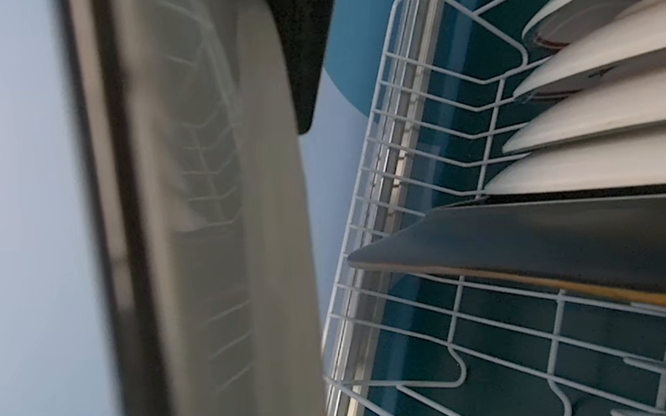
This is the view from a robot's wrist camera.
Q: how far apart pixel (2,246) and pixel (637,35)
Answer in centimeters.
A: About 44.6 centimeters
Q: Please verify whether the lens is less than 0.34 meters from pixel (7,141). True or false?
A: False
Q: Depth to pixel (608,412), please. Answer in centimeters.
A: About 37.0 centimeters
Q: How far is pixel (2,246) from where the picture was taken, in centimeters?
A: About 43.3 centimeters
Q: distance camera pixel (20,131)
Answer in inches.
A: About 17.4 inches
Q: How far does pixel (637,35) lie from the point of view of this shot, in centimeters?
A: About 19.5 centimeters
